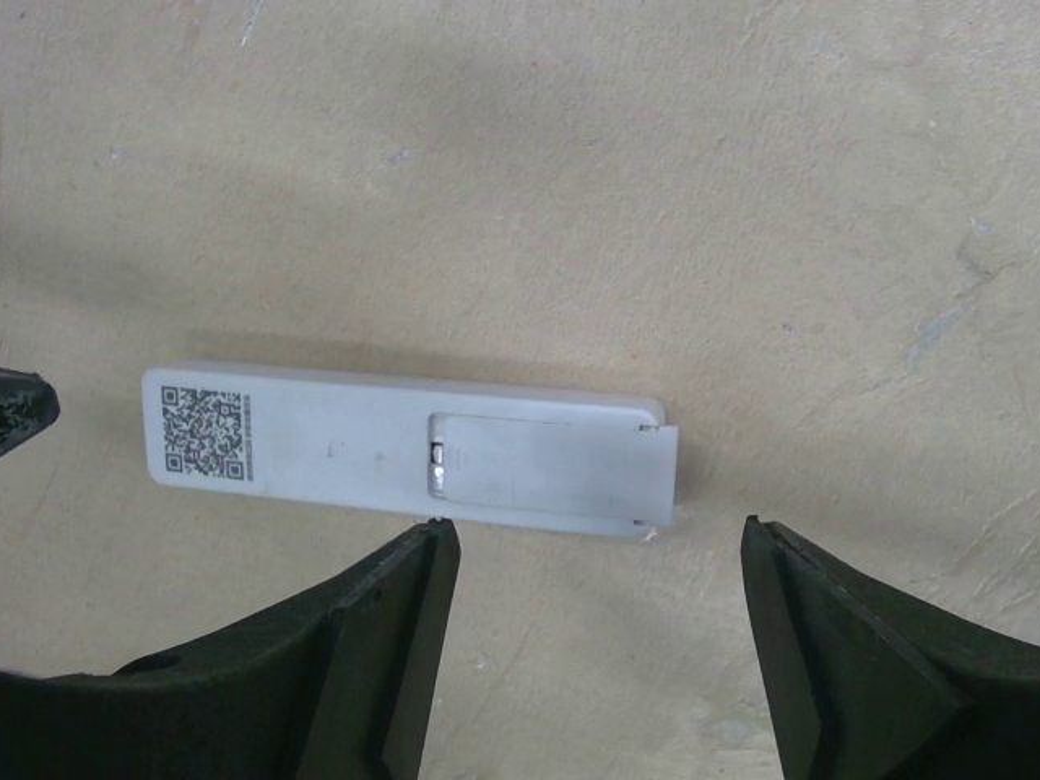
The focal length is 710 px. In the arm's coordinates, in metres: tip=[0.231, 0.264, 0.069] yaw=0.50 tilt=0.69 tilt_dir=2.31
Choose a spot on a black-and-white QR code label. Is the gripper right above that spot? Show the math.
Black-and-white QR code label: at (205, 413)
Spot straight below the gripper: (624, 483)
Error right in the image ≈ -0.120 m
Error up in the image ≈ 0.014 m
Image right, in the arm's axes = (cos(yaw), sin(yaw)) = (cos(0.50), sin(0.50)) = (0.878, 0.479)
Image up, in the arm's axes = (-sin(yaw), cos(yaw)) = (-0.479, 0.878)
Move = error right * image right + error up * image up = -0.120 * (0.878, 0.479) + 0.014 * (-0.479, 0.878) = (-0.112, -0.045) m
New position = tip + move = (0.231, 0.264) + (-0.112, -0.045) = (0.119, 0.219) m
Distance to move = sqrt((-0.112)^2 + (-0.045)^2) = 0.121 m
Lined up (within 0.02 m)? 0.121 >= 0.02, so no
